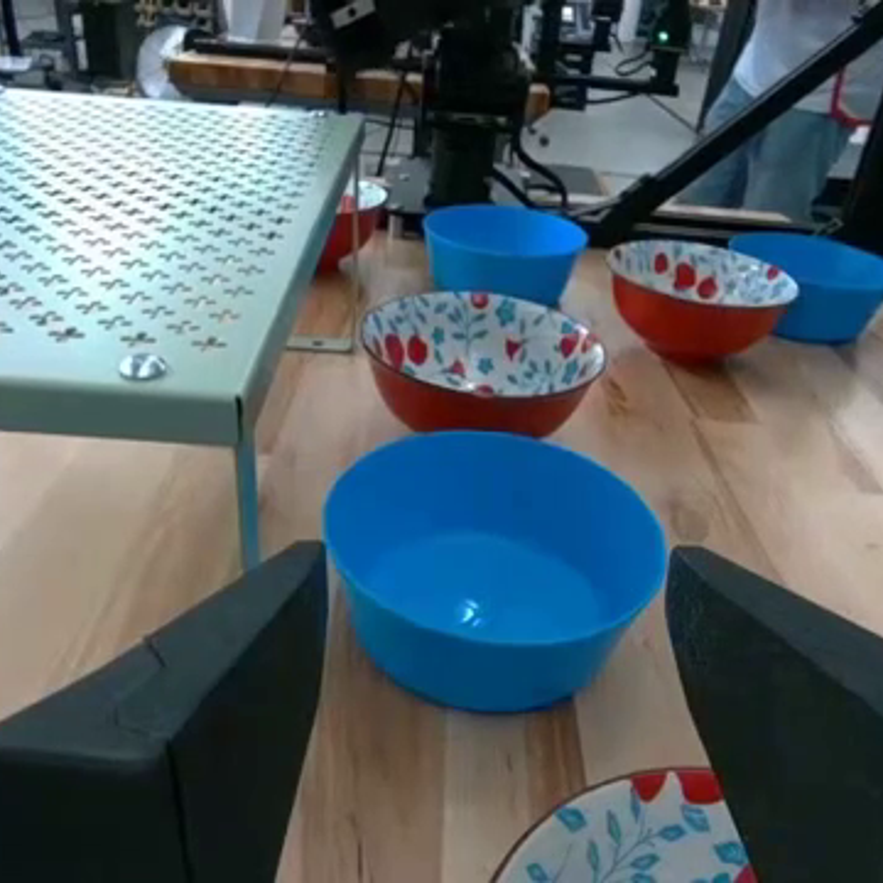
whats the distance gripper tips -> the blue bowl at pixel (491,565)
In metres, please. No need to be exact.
approx. 0.22 m
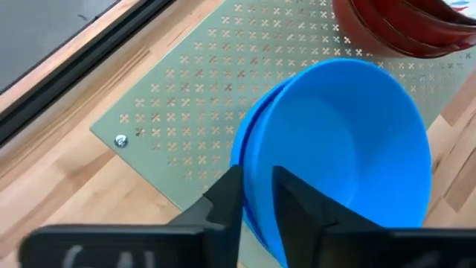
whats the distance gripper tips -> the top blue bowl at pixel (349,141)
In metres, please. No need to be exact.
approx. 0.08 m
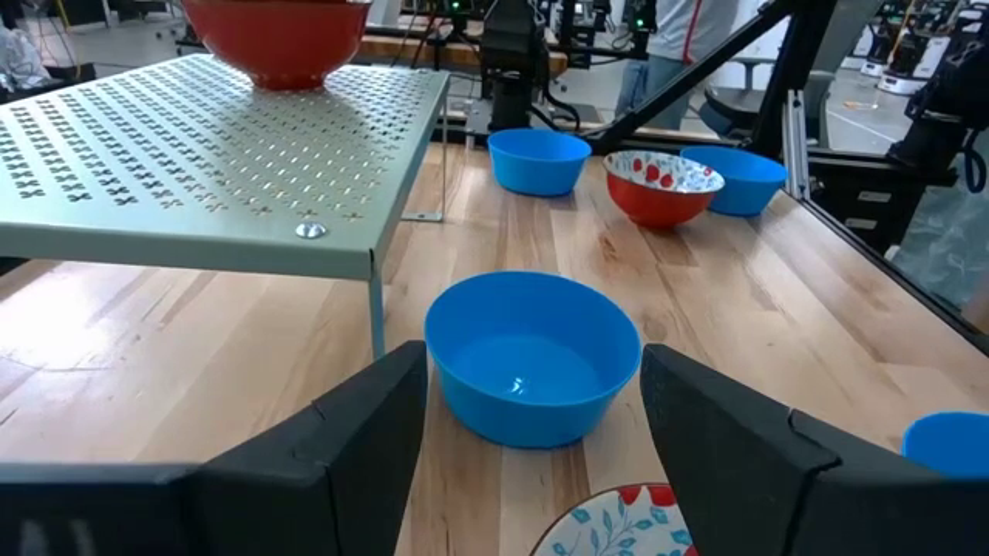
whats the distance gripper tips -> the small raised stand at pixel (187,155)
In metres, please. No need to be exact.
approx. 0.21 m
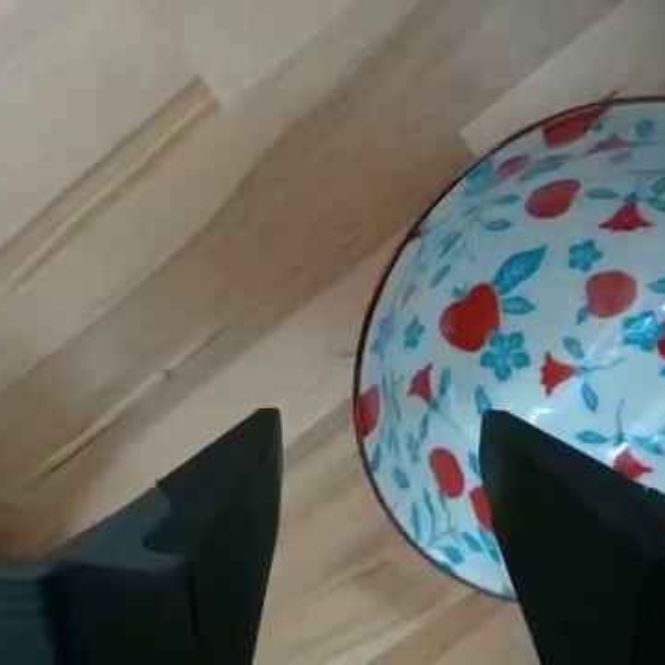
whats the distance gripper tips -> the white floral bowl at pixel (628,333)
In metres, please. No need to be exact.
approx. 0.10 m
